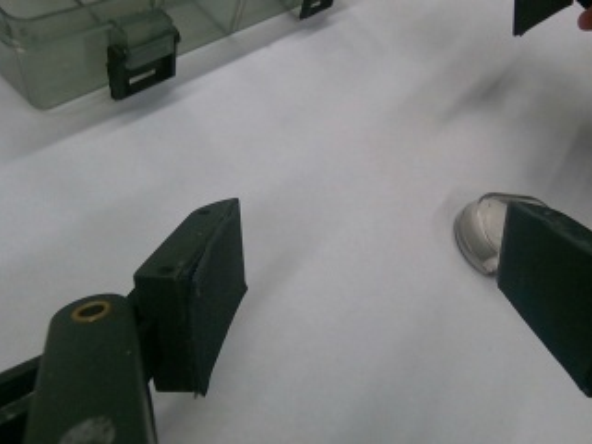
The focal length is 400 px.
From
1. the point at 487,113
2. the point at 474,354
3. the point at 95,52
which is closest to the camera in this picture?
the point at 95,52

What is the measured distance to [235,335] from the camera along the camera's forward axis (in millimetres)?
141

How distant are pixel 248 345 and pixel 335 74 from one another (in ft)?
0.496

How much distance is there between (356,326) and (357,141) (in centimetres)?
9.4

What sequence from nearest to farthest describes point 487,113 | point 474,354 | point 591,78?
point 474,354
point 487,113
point 591,78

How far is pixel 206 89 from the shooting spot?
0.601 feet

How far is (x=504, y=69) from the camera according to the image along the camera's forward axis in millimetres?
291

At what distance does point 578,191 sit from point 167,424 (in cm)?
28.0

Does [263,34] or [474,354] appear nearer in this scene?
[474,354]

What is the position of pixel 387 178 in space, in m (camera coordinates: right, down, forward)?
(0.046, -0.022, 0.199)

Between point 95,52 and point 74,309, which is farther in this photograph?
point 95,52

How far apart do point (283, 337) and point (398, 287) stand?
5.7 cm

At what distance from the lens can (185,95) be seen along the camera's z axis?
178mm

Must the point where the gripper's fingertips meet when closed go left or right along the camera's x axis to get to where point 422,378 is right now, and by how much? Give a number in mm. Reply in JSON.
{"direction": "right", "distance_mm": 31}

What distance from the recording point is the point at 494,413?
16.1 centimetres

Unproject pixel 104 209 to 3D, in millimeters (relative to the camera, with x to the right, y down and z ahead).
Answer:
(-66, -4, 145)

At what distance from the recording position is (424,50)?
263mm

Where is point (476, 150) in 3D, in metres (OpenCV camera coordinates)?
(0.110, -0.043, 0.235)

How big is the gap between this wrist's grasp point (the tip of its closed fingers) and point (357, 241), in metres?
0.066

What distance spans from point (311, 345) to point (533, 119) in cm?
24.1

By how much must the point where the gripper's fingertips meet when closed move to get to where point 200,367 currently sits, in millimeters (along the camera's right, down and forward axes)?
(-37, 24, -36)

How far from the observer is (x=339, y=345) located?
0.152 metres

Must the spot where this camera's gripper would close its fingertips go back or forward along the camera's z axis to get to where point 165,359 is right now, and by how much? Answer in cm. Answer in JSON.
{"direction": "back", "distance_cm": 3.8}

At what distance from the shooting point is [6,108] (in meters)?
0.149

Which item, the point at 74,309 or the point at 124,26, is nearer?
the point at 74,309

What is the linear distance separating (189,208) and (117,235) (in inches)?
1.05

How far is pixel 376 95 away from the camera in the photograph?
0.737 feet
